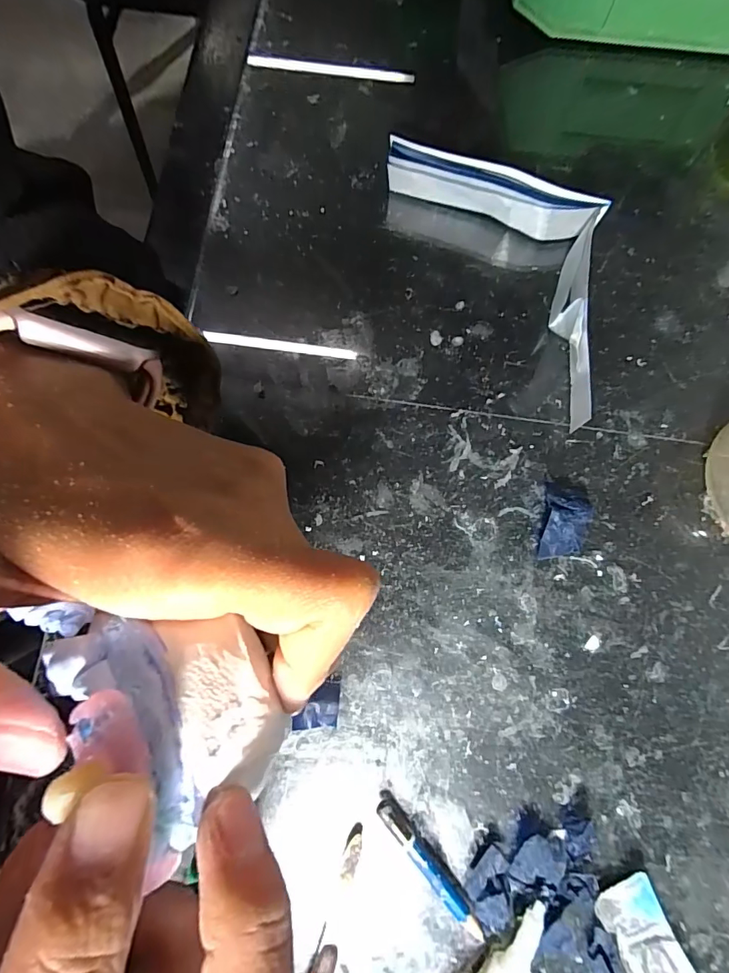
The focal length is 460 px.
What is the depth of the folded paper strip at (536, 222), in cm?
24.3
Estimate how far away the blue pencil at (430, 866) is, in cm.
20.0
